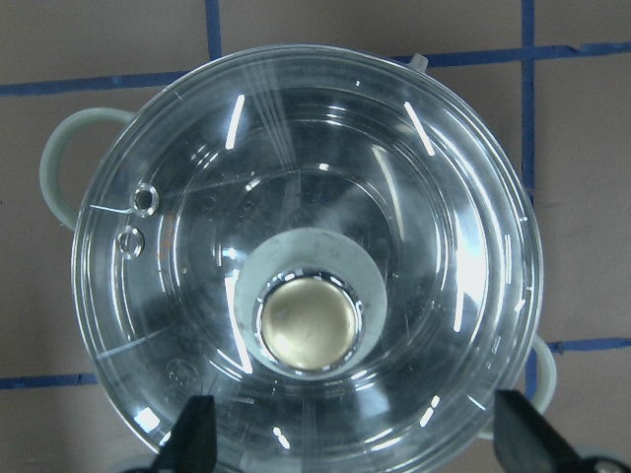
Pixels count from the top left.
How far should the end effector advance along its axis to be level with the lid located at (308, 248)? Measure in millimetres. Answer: 43 mm.
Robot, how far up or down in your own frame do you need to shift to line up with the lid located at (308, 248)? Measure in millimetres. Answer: Up 48 mm.
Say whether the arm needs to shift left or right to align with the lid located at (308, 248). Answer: Left.
